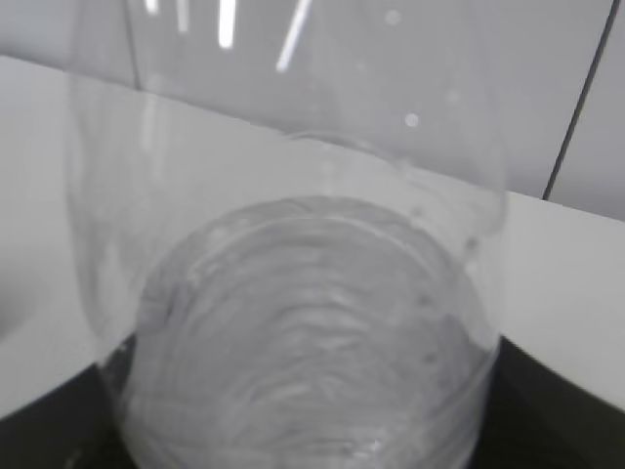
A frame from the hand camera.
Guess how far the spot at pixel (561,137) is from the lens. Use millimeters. Close to 345 millimeters.
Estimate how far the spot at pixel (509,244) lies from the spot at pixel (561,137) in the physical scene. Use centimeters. approx 9.6 centimeters
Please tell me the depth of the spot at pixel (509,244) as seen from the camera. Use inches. 12.3 inches or so.
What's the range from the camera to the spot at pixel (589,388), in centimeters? Depth: 22.8 centimeters.
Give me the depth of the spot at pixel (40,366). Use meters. That's 0.229 meters.
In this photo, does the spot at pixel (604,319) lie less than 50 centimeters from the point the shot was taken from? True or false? True
